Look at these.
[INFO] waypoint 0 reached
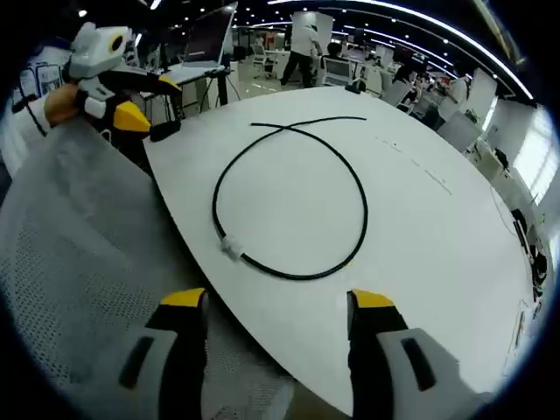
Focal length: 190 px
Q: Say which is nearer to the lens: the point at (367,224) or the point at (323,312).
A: The point at (323,312) is the nearer one.
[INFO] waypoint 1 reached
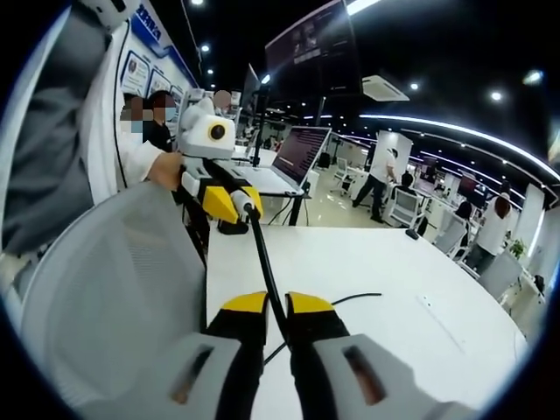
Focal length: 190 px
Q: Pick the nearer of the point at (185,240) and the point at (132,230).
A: That's the point at (132,230).
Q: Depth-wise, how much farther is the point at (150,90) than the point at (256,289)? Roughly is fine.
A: It's 132 cm deeper.
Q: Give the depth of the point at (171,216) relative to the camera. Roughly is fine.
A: I'd say 32 cm.
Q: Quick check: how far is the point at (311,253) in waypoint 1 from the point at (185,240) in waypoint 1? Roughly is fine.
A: Somewhere around 38 cm.
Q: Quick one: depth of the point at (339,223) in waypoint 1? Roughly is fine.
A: 292 cm, roughly.
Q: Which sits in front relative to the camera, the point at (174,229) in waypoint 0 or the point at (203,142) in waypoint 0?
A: I'd say the point at (174,229) in waypoint 0.
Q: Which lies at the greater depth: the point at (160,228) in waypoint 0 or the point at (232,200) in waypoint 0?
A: The point at (232,200) in waypoint 0 is more distant.
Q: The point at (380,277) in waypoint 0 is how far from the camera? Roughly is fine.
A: Looks like 22 cm.
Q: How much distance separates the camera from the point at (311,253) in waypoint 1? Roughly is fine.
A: That's 57 cm.
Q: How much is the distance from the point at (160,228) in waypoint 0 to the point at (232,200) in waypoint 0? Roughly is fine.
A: roughly 13 cm
